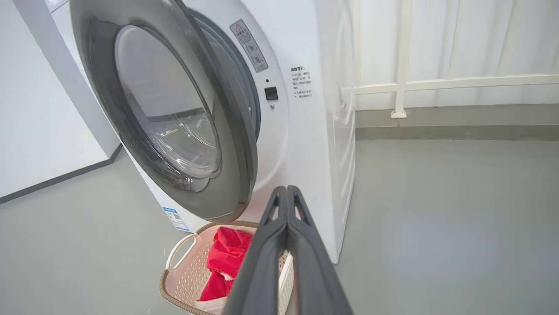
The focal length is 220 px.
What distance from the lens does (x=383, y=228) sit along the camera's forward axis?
633 mm

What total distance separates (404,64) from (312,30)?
0.965m

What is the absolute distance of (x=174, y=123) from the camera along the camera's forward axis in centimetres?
50.1

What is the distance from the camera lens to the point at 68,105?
3.676 feet

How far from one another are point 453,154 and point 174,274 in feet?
3.532

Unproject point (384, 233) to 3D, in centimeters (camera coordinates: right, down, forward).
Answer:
(30.8, 22.4, 61.6)

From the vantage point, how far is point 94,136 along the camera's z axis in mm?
1218

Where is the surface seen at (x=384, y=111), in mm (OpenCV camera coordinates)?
(595, -254, 1197)

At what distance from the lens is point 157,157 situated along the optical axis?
54.0 centimetres

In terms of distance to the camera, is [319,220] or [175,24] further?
[319,220]

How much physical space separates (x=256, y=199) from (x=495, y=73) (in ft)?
4.108

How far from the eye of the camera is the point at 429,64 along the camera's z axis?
103.5cm

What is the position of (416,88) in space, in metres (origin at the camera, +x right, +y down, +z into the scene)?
(0.697, -0.344, 1.061)

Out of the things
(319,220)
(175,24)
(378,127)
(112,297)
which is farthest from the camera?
(378,127)

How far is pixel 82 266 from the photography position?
0.742 m

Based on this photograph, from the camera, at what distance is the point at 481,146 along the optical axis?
0.875m

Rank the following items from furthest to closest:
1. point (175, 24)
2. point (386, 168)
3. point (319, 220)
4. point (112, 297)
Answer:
point (386, 168) > point (112, 297) > point (319, 220) > point (175, 24)

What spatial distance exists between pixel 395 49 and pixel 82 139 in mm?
1768

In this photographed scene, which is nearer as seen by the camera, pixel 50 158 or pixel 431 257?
pixel 431 257

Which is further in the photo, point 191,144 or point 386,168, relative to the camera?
point 386,168

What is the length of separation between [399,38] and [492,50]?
0.404 metres

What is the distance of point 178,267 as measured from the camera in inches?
20.30

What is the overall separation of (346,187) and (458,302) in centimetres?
34.1
